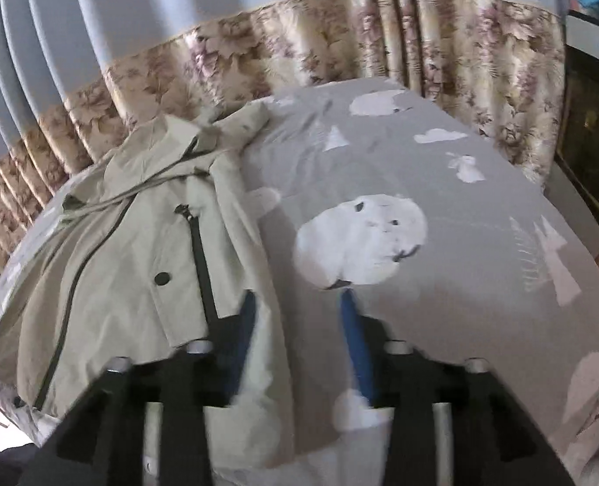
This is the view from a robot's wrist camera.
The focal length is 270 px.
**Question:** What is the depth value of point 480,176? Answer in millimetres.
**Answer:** Estimated at 233 mm.

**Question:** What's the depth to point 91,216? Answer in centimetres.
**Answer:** 34.3 cm.

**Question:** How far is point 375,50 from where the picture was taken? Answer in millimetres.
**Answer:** It's about 530 mm away.

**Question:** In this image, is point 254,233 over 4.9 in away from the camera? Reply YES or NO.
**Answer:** YES

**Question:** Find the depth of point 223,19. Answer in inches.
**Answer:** It's roughly 19.5 in from the lens.

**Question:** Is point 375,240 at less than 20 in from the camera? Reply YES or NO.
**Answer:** YES

